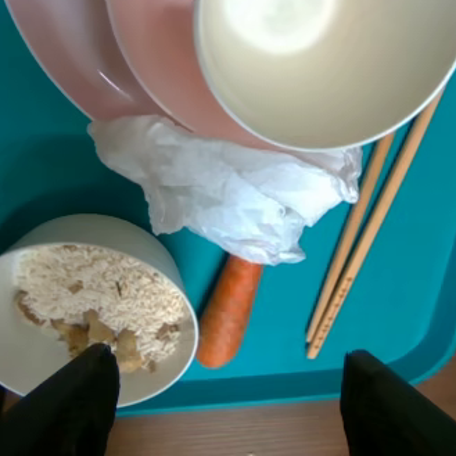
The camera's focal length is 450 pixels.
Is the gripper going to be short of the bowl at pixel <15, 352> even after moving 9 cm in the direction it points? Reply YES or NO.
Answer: YES.
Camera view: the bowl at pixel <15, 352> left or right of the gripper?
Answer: Left.
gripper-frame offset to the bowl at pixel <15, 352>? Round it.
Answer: 0.12 m to the left; 0.11 m down; 0.12 m forward.
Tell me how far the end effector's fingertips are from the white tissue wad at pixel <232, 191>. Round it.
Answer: About 0.09 m.
